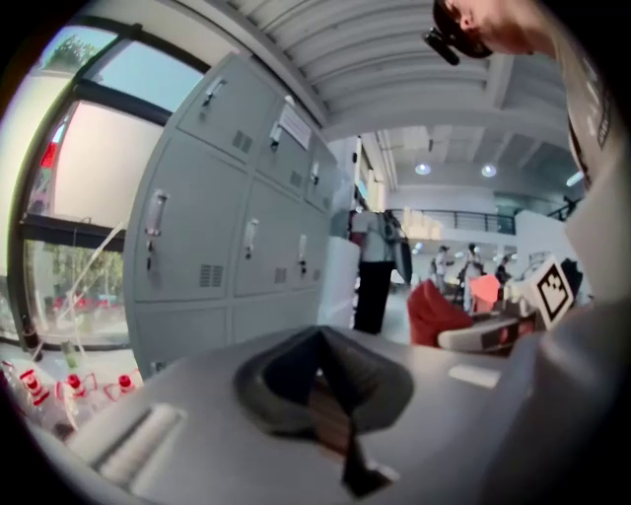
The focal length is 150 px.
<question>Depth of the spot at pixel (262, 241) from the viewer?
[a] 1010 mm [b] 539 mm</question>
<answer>b</answer>
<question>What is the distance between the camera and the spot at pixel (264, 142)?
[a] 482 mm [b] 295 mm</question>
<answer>a</answer>
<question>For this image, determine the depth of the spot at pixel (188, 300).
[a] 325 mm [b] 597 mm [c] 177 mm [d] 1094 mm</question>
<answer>a</answer>
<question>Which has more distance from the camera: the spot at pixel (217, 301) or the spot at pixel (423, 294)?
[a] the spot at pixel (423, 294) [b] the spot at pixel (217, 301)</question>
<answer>b</answer>
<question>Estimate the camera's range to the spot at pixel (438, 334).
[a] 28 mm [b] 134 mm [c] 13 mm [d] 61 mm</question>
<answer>b</answer>
